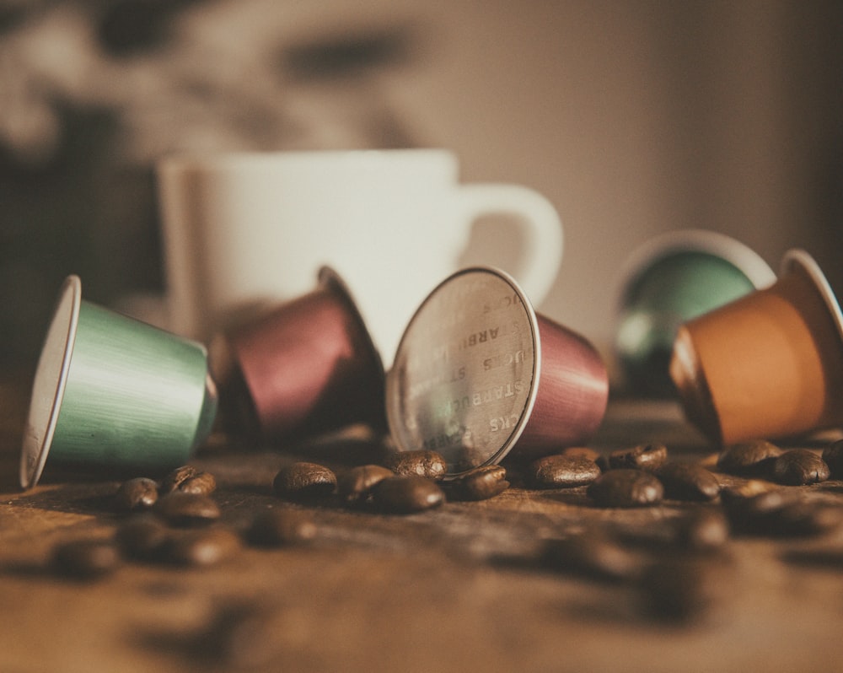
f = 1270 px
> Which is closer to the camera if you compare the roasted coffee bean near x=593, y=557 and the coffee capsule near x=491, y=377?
the roasted coffee bean
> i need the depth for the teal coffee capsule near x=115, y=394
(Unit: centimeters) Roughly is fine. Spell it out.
twenty-two centimetres
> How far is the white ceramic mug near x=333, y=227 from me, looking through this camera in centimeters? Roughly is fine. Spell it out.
twenty-seven centimetres
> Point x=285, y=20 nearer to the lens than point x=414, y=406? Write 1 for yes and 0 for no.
0
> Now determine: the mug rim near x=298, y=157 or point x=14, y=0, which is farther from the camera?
point x=14, y=0
